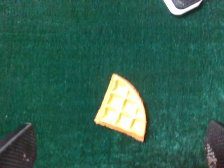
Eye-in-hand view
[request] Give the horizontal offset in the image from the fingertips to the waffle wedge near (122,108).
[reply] right by 0.011 m
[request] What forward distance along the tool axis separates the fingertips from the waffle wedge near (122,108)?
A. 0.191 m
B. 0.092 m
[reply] A
